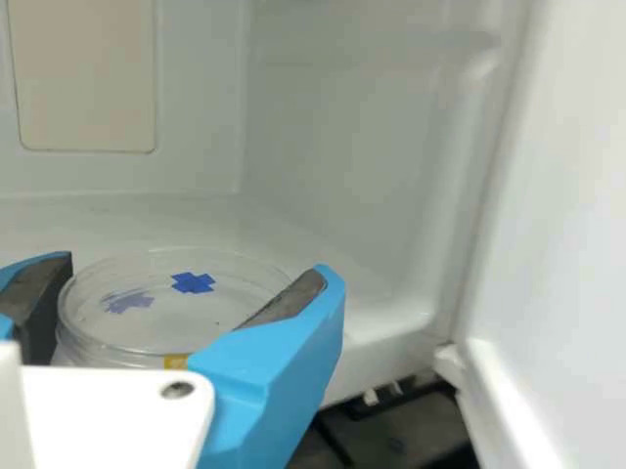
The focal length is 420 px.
Guess how far the point at [499, 319] is from the lens. Tell me briefly.
It's 193 millimetres away.
I'd like the distance from the camera to the point at [118, 155]. Tell me briefly.
That's 373 millimetres.
Can you tell if the point at [209, 87] is closer to the camera than the point at [452, 202]? (Y/N)
N.
